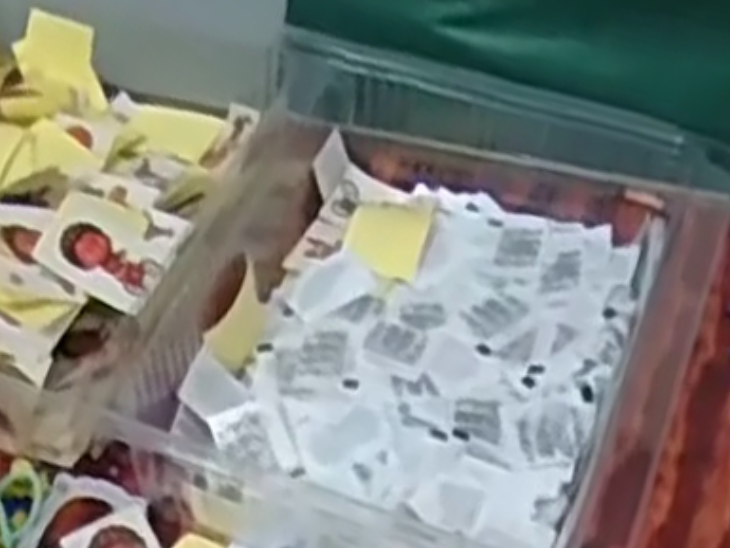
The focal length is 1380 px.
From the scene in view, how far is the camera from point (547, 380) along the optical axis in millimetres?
469

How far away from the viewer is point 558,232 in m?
0.527

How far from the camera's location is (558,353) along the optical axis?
0.476 m

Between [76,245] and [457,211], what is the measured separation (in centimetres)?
15.9

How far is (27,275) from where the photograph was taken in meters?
0.440

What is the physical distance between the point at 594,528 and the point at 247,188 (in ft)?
0.582

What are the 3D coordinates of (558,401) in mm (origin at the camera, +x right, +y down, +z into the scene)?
(63, 42, 462)

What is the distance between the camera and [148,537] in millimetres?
432

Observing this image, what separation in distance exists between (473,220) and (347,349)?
8.4 cm

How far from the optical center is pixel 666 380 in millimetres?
495

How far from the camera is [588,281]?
49.7 centimetres

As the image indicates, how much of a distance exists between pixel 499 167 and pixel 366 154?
54 millimetres

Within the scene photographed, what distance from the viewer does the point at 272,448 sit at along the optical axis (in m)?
0.454

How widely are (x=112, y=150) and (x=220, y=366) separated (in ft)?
0.399

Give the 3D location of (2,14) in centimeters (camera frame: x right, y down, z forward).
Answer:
(-15.0, -10.8, 56.2)

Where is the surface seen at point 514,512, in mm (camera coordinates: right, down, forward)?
(47, 75, 440)

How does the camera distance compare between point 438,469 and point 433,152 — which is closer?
point 438,469

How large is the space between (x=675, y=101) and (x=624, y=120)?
0.213 m

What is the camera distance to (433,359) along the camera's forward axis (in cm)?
48.0
